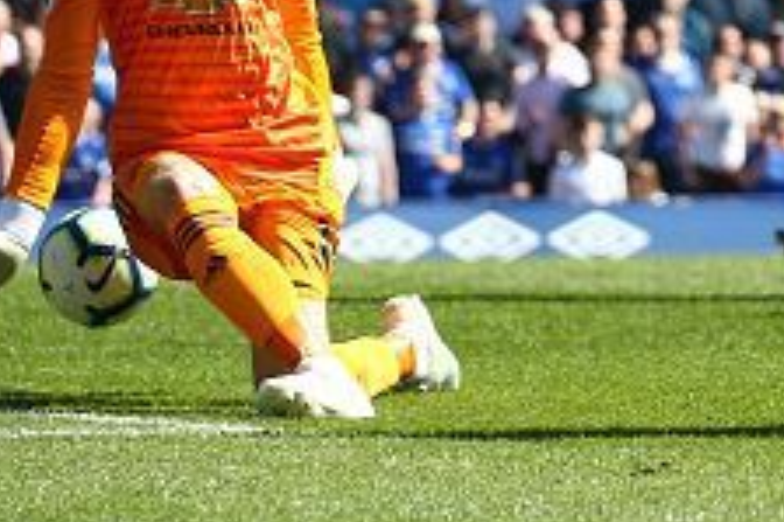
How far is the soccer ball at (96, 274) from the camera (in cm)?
937.5
